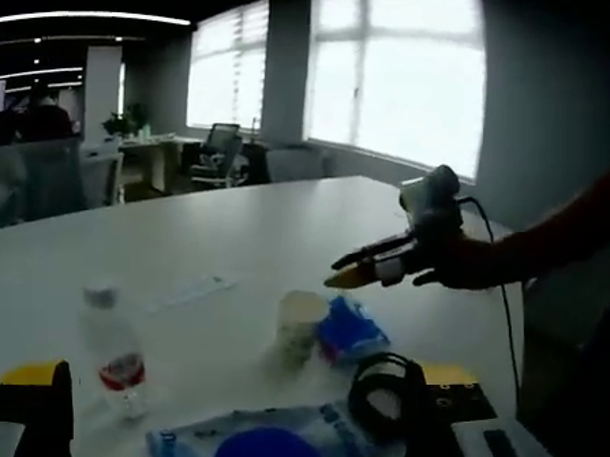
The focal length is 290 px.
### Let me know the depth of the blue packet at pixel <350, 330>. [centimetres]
41.7 centimetres.

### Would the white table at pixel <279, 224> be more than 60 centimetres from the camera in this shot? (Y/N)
Y.

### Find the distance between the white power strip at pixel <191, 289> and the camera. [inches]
Roughly 19.5 inches.

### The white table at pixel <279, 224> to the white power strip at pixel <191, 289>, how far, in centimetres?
Straight line: 40.2 centimetres.

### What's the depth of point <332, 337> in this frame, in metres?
0.416 metres.

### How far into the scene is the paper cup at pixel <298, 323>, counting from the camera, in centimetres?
That's 35.9 centimetres.

